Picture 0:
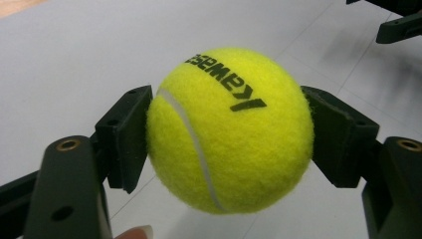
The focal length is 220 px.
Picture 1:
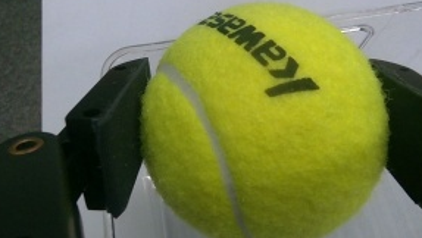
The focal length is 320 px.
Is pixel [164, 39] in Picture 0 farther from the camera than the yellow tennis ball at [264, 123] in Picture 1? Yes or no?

Yes.

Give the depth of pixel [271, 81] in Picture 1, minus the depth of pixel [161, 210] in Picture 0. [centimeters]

-11.0 cm.

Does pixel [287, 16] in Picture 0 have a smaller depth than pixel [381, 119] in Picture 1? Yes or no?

No.

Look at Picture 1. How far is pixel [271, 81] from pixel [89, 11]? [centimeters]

About 19.7 cm.

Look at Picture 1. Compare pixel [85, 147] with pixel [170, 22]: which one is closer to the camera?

Pixel [85, 147].

